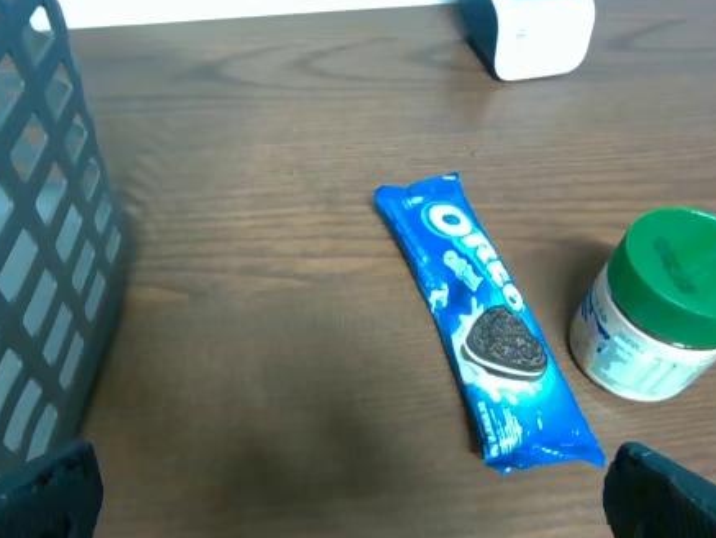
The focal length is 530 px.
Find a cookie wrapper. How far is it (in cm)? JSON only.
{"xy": [533, 428], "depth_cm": 25.2}
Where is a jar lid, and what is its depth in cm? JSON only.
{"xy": [693, 273], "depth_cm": 23.3}
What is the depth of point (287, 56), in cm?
48.8
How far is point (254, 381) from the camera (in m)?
0.290
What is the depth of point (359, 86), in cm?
46.0
